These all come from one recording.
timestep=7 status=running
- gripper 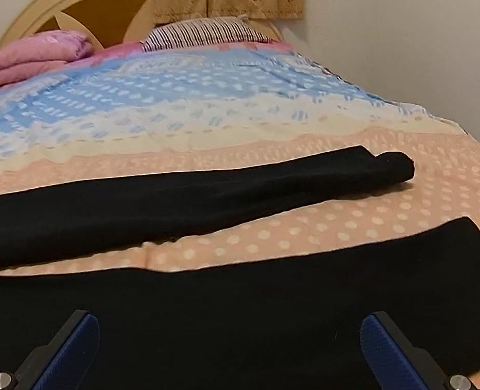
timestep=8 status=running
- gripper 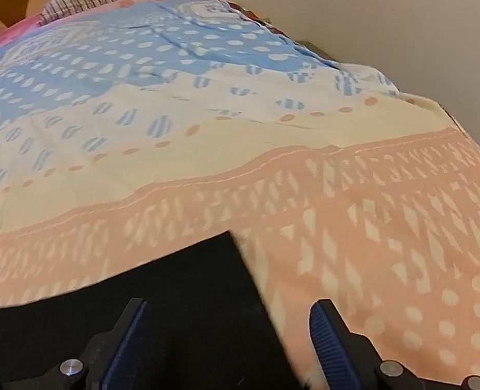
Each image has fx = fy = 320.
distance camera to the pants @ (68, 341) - 0.16 metres.
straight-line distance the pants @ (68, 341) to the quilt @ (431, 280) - 0.22 metres.
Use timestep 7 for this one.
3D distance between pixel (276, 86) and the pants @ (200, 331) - 0.65 metres.
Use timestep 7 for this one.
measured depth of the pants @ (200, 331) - 0.19 metres.
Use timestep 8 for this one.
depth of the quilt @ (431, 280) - 0.16 metres.
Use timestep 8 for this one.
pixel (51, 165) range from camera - 0.31 metres.
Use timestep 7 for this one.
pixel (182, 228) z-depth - 0.28 metres.
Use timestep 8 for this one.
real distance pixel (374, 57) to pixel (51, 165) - 1.46 metres.
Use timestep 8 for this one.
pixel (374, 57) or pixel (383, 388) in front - Pixel (383, 388).
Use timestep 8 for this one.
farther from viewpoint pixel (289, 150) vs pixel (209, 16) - Pixel (209, 16).
